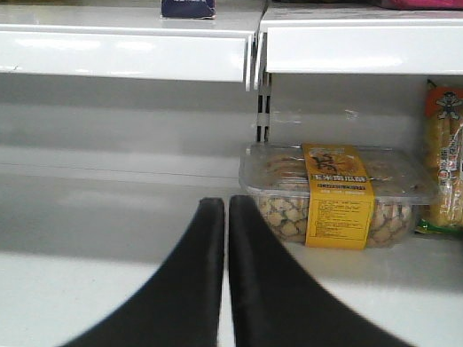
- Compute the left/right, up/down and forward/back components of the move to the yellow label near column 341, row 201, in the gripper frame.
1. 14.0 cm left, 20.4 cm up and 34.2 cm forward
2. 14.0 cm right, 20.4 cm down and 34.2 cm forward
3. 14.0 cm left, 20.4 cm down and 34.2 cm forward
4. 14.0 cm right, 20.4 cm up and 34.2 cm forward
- 2
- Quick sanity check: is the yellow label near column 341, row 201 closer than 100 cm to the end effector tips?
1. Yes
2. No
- 1
